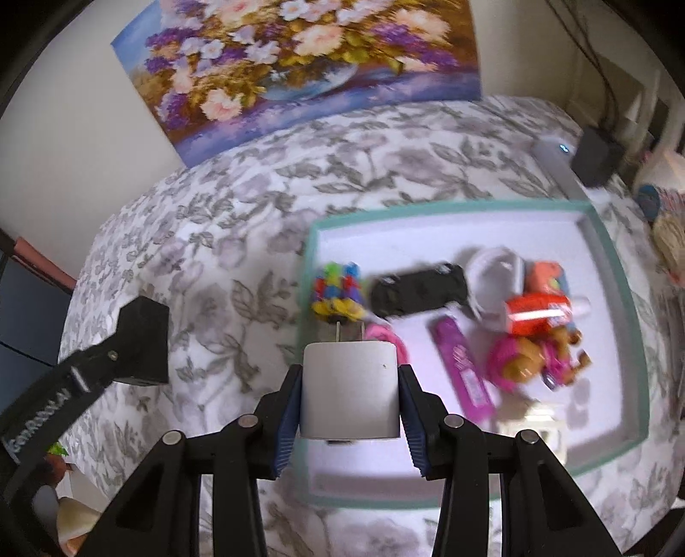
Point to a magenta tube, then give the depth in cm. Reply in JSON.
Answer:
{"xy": [465, 373], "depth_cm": 16.5}

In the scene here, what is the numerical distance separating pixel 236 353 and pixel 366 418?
180 millimetres

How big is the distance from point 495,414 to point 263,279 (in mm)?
242

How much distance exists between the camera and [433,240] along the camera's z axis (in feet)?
0.733

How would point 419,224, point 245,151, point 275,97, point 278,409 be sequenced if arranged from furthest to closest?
point 245,151
point 275,97
point 419,224
point 278,409

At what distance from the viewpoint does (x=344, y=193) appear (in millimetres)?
272

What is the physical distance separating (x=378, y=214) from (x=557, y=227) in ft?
0.607

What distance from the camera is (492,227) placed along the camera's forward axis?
21.3 cm

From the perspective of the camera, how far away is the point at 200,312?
0.266 m

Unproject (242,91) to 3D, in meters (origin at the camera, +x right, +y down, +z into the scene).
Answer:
(-0.175, -0.353, 0.312)

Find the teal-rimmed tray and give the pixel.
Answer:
(617,266)

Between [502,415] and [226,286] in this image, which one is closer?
[502,415]

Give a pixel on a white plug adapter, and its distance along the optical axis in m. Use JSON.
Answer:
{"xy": [350, 390], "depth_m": 0.101}

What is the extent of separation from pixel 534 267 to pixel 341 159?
0.828 ft

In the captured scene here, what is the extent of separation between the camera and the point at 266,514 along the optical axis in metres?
0.166

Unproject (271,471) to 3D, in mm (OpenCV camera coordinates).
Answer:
(-21, 48, 61)

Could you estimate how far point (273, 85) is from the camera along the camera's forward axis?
1.013ft

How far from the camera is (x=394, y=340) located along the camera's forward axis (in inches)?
7.00

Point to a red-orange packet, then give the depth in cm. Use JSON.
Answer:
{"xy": [537, 313], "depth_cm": 13.7}

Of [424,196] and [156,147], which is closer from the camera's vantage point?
[424,196]

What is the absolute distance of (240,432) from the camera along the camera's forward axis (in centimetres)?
6.8
